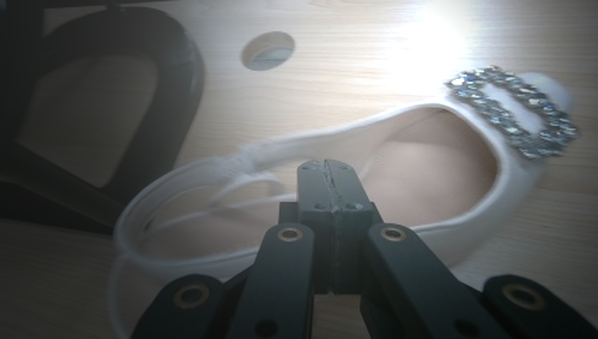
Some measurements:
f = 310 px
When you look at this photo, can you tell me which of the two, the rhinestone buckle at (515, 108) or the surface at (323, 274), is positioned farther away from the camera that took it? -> The rhinestone buckle at (515, 108) is more distant.
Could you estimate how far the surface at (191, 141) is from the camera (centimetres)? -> Estimated at 23.5 cm.
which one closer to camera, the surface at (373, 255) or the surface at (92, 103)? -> Closer: the surface at (373, 255)
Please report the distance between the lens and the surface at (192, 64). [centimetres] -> About 26.2 cm from the camera.
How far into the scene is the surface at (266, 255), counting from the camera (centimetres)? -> Roughly 6.6 cm from the viewpoint.
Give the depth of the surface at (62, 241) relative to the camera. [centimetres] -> About 21.6 cm.
